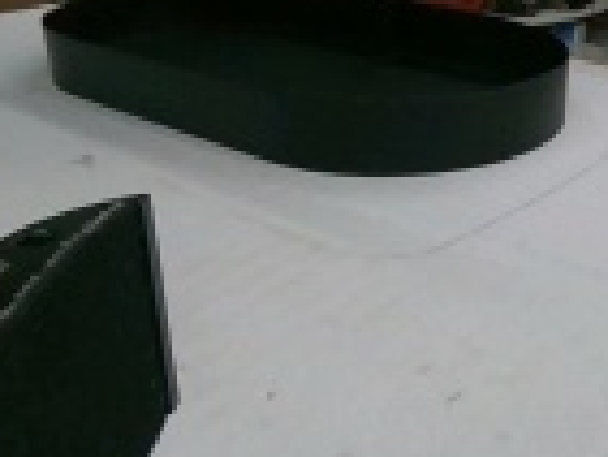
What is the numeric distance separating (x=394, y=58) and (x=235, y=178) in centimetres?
17.3

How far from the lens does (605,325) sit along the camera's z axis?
24.8 centimetres

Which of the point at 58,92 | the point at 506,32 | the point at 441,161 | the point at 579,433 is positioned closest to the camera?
the point at 579,433

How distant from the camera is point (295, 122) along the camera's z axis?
1.207ft

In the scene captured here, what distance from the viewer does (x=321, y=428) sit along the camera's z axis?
8.74 inches

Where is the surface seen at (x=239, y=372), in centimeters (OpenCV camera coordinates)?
(-1.5, 3.6, 24.7)

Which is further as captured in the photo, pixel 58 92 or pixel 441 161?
pixel 58 92

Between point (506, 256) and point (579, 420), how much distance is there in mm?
87

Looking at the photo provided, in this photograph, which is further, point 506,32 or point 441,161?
point 506,32

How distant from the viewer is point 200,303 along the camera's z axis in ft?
0.92

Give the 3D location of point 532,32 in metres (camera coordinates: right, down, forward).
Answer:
(0.109, -0.094, 0.436)

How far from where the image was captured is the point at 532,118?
0.37m

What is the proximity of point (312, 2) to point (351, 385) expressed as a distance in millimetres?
364

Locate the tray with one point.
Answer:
(312, 75)

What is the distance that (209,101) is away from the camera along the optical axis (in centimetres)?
40.1

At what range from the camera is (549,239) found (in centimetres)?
29.9

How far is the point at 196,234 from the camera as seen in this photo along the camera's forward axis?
32.7cm
